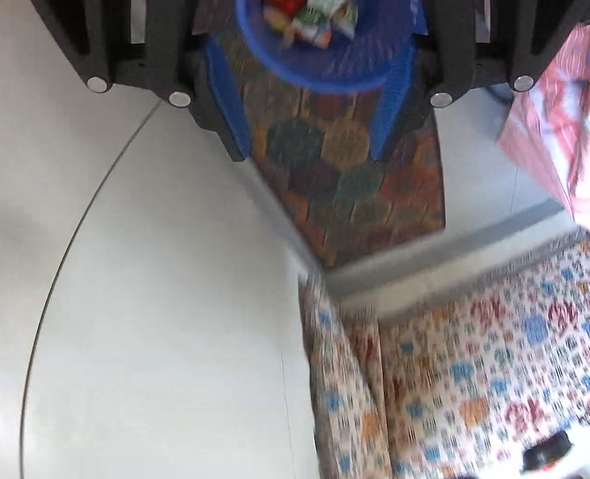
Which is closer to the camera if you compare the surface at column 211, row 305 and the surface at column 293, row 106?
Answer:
The surface at column 211, row 305 is closer.
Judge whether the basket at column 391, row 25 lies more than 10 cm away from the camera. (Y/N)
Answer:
Y
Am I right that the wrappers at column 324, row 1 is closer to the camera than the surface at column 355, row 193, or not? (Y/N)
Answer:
Y
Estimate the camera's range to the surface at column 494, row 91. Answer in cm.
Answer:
Approximately 55 cm.
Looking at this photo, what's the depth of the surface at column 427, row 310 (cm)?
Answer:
It's 88 cm away.
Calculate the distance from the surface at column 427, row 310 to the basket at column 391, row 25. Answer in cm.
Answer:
About 83 cm, straight-line.
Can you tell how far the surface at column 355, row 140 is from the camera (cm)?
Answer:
Close to 67 cm.
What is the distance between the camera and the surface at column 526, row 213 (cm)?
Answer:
Around 87 cm.
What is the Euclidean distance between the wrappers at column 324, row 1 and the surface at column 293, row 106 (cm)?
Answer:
My estimate is 27 cm.
